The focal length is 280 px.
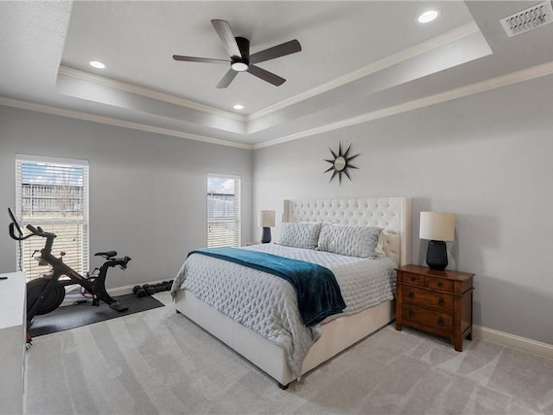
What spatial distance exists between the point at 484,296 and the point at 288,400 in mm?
2444

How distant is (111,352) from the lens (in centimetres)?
260

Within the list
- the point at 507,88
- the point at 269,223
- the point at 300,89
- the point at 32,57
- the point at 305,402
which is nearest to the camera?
the point at 305,402

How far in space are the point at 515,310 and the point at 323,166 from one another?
9.72ft

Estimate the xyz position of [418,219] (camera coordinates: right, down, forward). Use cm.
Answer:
(176, 14, 360)

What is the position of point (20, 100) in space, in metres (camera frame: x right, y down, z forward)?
(-3.25, -1.36, 3.43)

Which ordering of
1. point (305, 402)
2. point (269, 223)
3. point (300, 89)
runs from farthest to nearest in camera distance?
1. point (269, 223)
2. point (300, 89)
3. point (305, 402)

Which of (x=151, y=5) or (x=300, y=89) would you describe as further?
(x=300, y=89)

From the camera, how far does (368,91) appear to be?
3364mm

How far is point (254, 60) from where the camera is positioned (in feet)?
8.33

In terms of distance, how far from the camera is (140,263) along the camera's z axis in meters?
4.48

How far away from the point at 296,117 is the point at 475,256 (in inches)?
112

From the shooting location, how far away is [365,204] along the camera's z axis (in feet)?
13.3

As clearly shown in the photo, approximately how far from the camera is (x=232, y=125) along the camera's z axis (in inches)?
195

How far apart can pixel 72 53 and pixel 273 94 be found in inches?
95.3

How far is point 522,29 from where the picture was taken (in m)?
2.17

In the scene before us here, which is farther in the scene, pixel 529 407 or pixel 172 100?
pixel 172 100

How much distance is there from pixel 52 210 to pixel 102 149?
109 cm

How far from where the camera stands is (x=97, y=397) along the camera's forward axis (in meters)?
1.99

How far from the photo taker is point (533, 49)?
2.46m

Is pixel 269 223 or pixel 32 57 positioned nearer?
pixel 32 57

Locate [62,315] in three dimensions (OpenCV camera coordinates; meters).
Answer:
(-2.71, 1.36, 3.44)

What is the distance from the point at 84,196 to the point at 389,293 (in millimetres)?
4358
